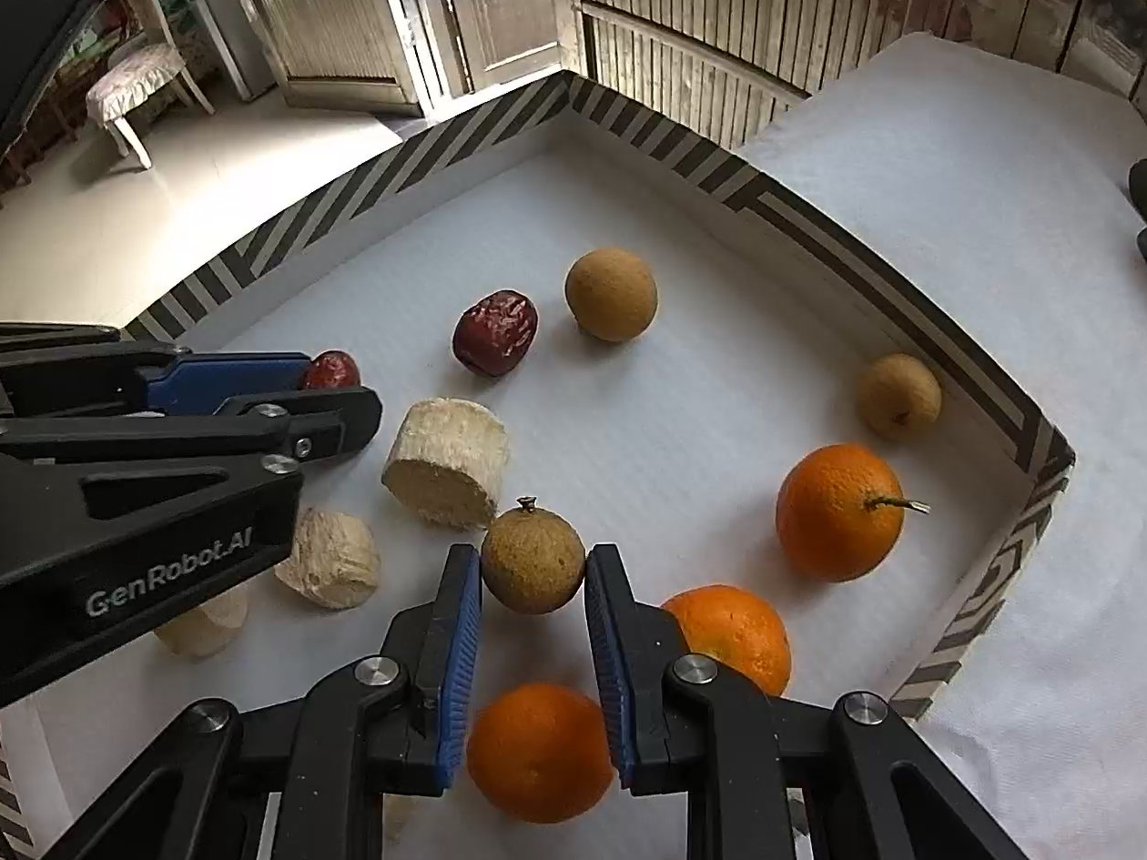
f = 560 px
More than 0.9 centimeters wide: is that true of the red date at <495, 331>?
yes

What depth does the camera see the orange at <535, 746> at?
9.6 centimeters

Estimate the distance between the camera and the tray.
15.2 centimeters

